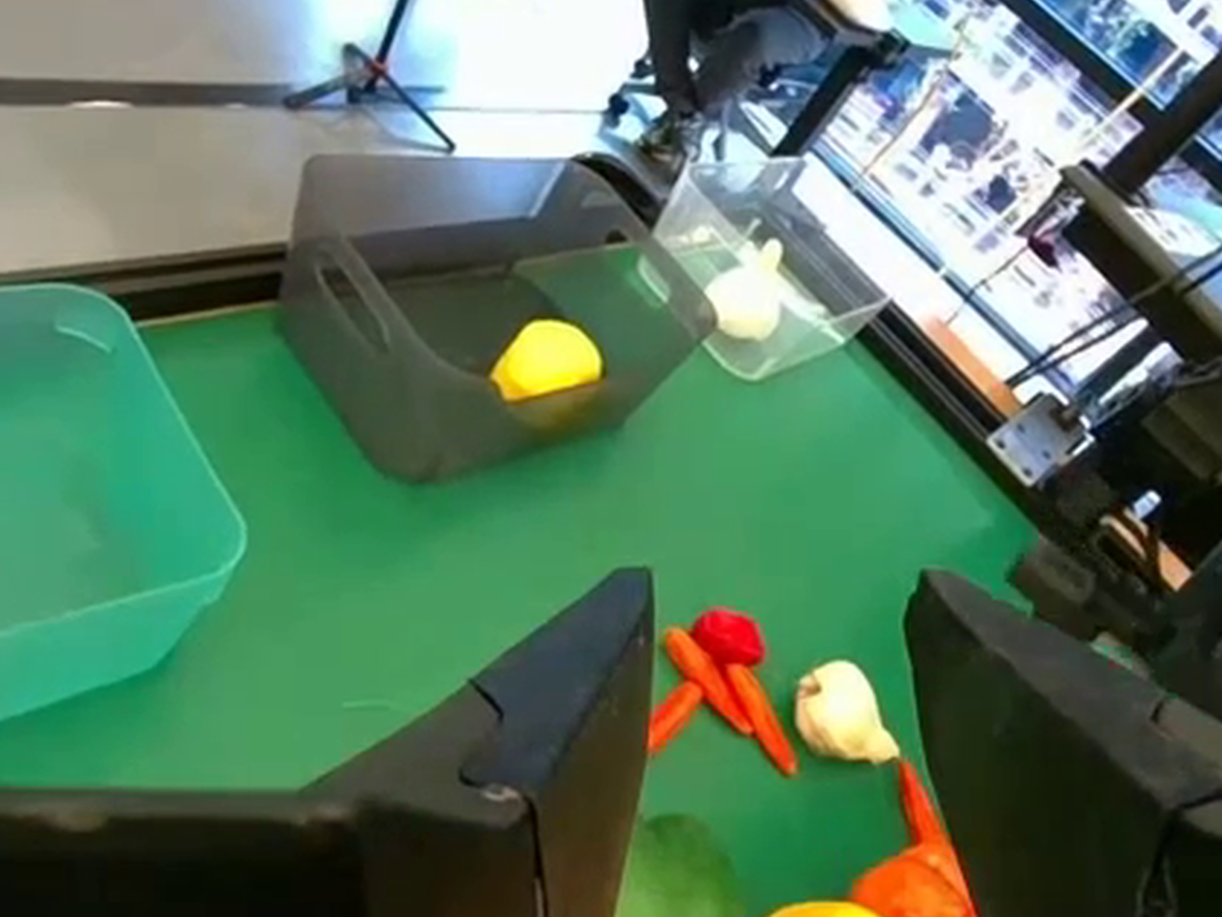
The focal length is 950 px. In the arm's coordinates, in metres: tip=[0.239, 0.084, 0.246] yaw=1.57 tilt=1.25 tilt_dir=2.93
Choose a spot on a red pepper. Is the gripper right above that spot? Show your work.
Red pepper: pixel (728, 636)
Going straight down, the gripper lands: below the picture
Error right in the picture ≈ 0.158 m
Error up in the picture ≈ 0.210 m
Picture right, in the arm's axes = (cos(yaw), sin(yaw)) = (cos(1.57), sin(1.57)) = (0.001, 1.000)
Picture up, in the arm's axes = (-sin(yaw), cos(yaw)) = (-1.000, 0.001)
Move = error right * picture right + error up * picture up = 0.158 * (0.001, 1.000) + 0.210 * (-1.000, 0.001) = (-0.210, 0.158) m
Target = tip + move = (0.239, 0.084) + (-0.210, 0.158) = (0.029, 0.242) m
Distance to move = sqrt((-0.210)^2 + 0.158^2) = 0.263 m
Lined up (within 0.02 m)? 0.263 >= 0.02, so no
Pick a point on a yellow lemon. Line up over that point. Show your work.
Yellow lemon: pixel (554, 359)
Going straight down, the gripper lands: below the picture
Error right in the picture ≈ 0.038 m
Error up in the picture ≈ 0.310 m
Picture right, in the arm's axes = (cos(yaw), sin(yaw)) = (cos(1.57), sin(1.57)) = (0.001, 1.000)
Picture up, in the arm's axes = (-sin(yaw), cos(yaw)) = (-1.000, 0.001)
Move = error right * picture right + error up * picture up = 0.038 * (0.001, 1.000) + 0.310 * (-1.000, 0.001) = (-0.310, 0.038) m
Target = tip + move = (0.239, 0.084) + (-0.310, 0.038) = (-0.071, 0.122) m
Distance to move = sqrt((-0.310)^2 + 0.038^2) = 0.312 m
Lined up already (within 0.02 m)? 0.312 >= 0.02, so no
